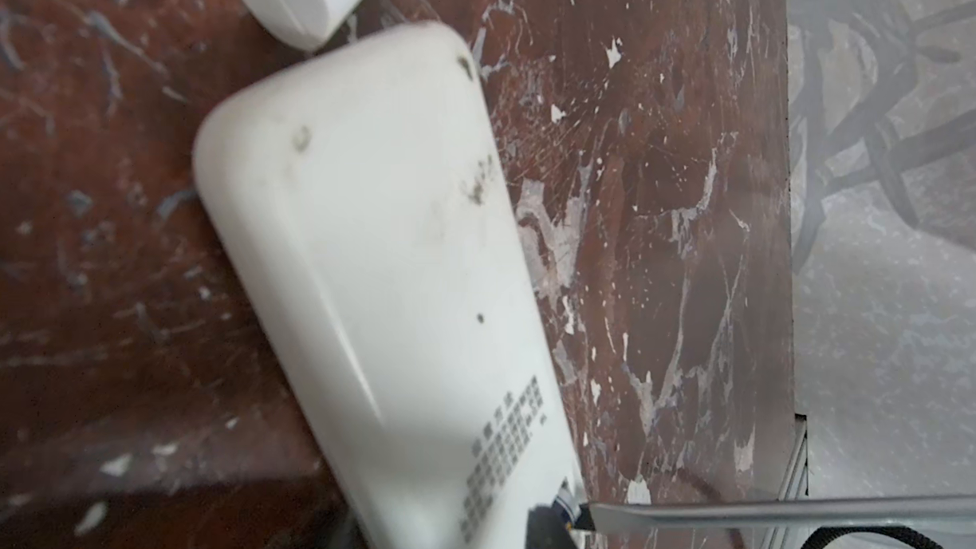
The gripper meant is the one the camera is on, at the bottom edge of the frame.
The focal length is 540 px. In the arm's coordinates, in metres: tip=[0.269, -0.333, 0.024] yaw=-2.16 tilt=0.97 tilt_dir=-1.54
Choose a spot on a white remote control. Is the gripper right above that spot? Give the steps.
White remote control: pixel (387, 288)
Where the gripper would land: (427, 540)
Gap right in the image ≈ -0.011 m
Gap up in the image ≈ 0.042 m
Image right, in the arm's axes = (cos(yaw), sin(yaw)) = (cos(-2.16), sin(-2.16)) = (-0.556, -0.831)
Image up, in the arm's axes = (-sin(yaw), cos(yaw)) = (0.831, -0.556)
Move = gap right * image right + gap up * image up = -0.011 * (-0.556, -0.831) + 0.042 * (0.831, -0.556) = (0.041, -0.014) m
Target = tip + move = (0.269, -0.333) + (0.041, -0.014) = (0.310, -0.347) m
Distance to move = sqrt(0.041^2 + (-0.014)^2) = 0.043 m
Lined up (within 0.02 m)? 0.043 >= 0.02, so no
